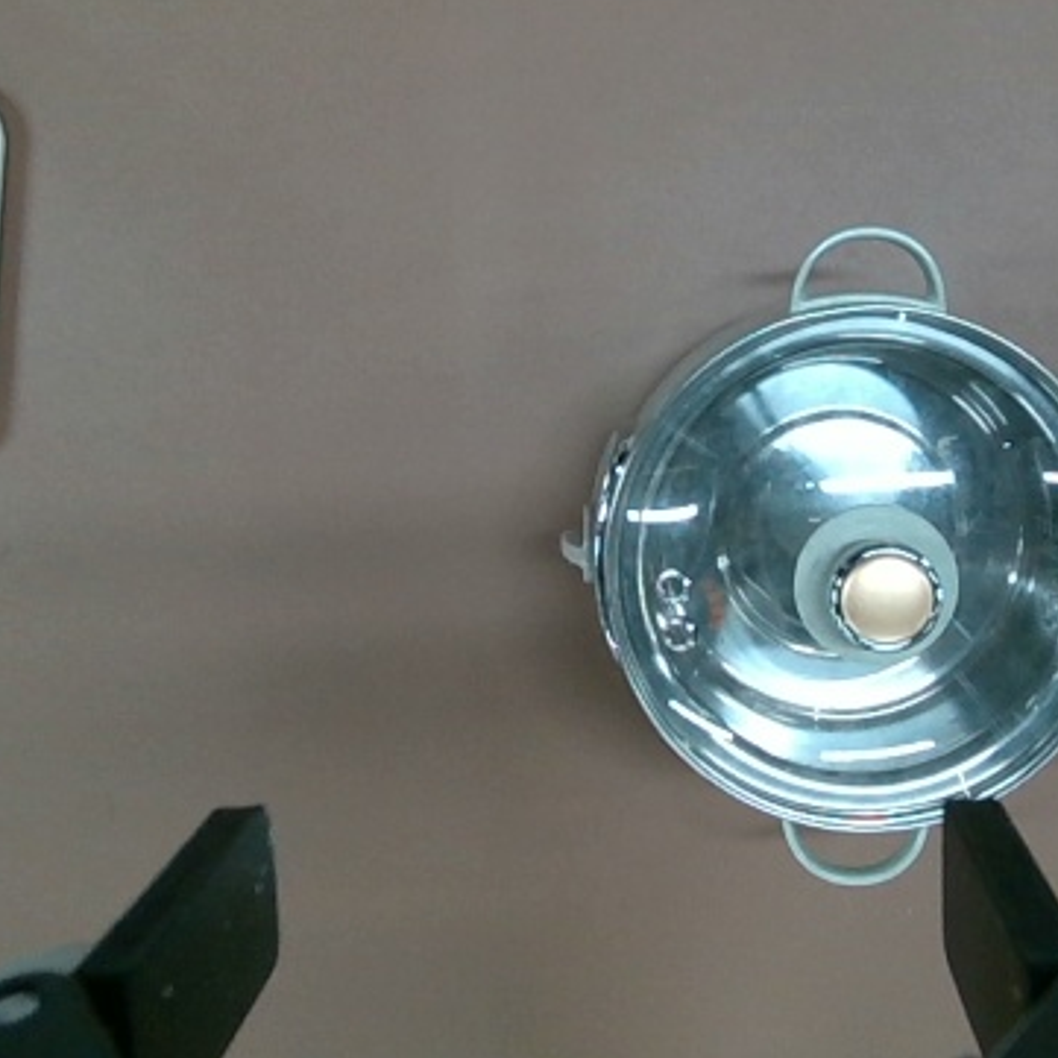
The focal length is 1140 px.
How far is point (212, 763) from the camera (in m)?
0.655
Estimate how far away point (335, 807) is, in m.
0.656
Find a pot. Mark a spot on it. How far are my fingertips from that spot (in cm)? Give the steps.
Where the fingertips would meet: at (609, 822), depth ~ 16.4 cm
Pot: at (857, 537), depth ~ 47.4 cm
Ahead = object depth - fingertip depth = 47.4 - 16.4 = 31.0 cm
Right of the fingertips ~ 8.3 cm
Down from the fingertips ~ -0.6 cm
Total distance = sqrt(ahead**2 + right**2 + down**2) = sqrt(31.0**2 + 8.3**2 + (-0.6)**2) = 32.1 cm
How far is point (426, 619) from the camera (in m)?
0.650
